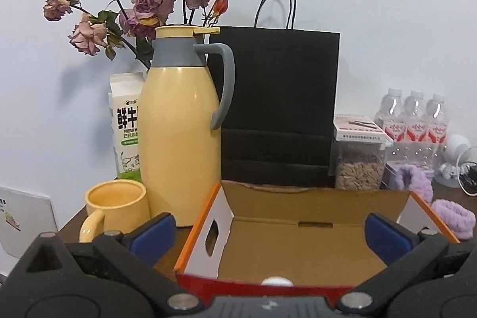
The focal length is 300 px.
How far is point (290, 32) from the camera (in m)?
0.532
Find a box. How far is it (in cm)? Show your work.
Position in the image: (360, 148)
Endpoints: (332, 151), (386, 154)
Size in pixels = sqrt((386 - 332)^2 + (154 - 151)^2) = 54 px
Real size: about 11.1 cm
Distance from the camera = focal length * real size / size in pixels = 300 * 11.1 / 54 = 61.7 cm
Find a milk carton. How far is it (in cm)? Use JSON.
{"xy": [126, 87], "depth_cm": 50.2}
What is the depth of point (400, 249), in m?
0.105
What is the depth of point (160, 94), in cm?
40.3
